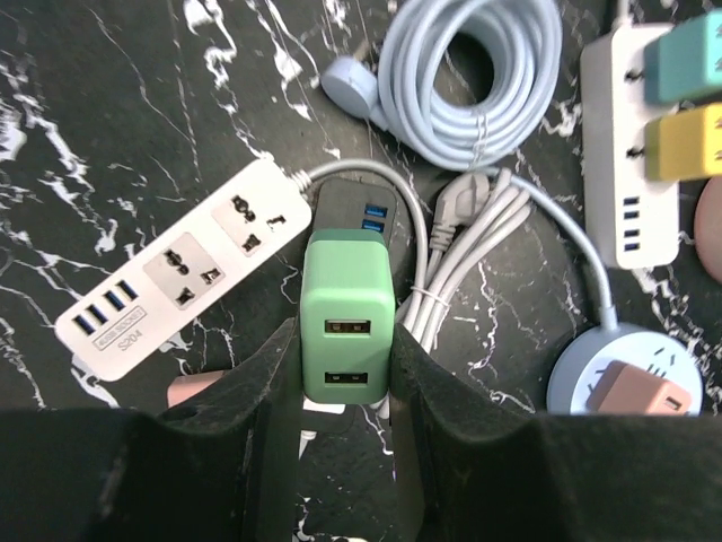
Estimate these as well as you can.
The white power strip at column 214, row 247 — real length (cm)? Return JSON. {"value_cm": 15.7}
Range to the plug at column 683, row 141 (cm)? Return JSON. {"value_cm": 26.2}
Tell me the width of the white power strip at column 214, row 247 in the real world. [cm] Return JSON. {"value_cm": 4.8}
